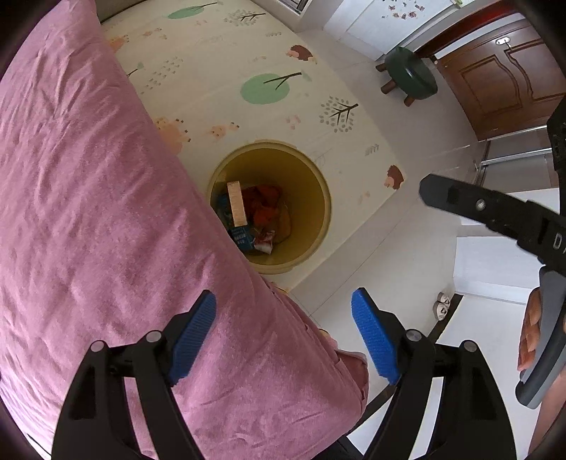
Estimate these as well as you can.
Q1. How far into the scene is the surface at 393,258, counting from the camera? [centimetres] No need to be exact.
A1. 92 cm

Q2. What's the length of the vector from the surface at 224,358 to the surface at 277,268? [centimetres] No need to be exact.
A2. 29 cm

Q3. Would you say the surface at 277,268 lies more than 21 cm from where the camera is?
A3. yes

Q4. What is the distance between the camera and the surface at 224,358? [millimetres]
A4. 172 mm

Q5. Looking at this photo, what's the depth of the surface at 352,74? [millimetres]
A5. 862 mm

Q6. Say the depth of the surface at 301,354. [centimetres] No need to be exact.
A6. 21 cm

